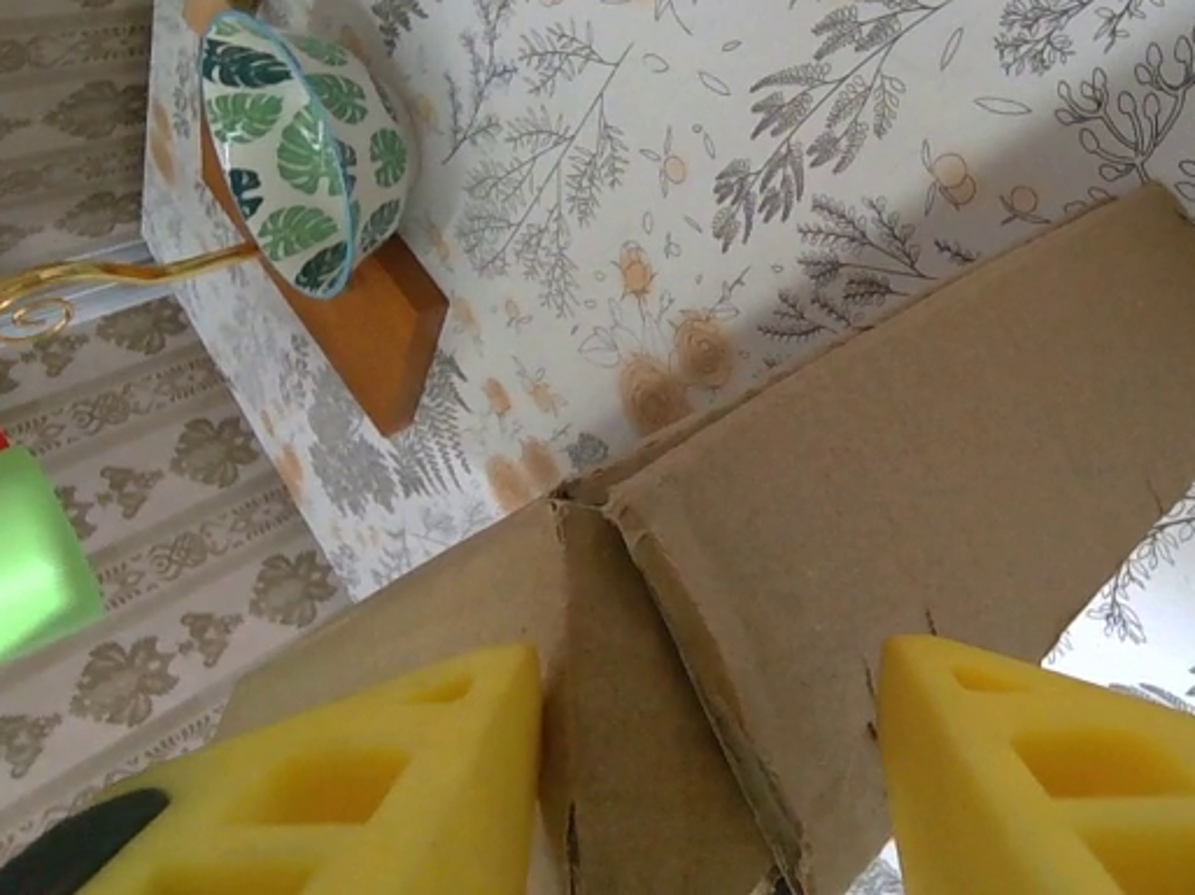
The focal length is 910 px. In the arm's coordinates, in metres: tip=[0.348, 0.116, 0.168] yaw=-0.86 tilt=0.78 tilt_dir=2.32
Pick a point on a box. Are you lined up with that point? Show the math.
Box: pixel (930, 453)
Spot straight below the gripper: (731, 667)
Offset right in the image ≈ -0.006 m, ignoring height (the point only appears right of the landing spot because of the viewpoint)
Offset up in the image ≈ 0.000 m
Image right, in the arm's axes = (cos(yaw), sin(yaw)) = (cos(-0.86), sin(-0.86)) = (0.652, -0.758)
Image up, in the arm's axes = (-sin(yaw), cos(yaw)) = (0.758, 0.652)
Move = offset right × image right + offset up × image up = -0.006 × (0.652, -0.758) + 0.000 × (0.758, 0.652) = (-0.004, 0.005) m
New position = tip + move = (0.348, 0.116) + (-0.004, 0.005) = (0.344, 0.121) m
Distance to move = √((-0.004)² + 0.005²) = 0.006 m
Lined up (within 0.02 m)? 0.006 < 0.02, so yes
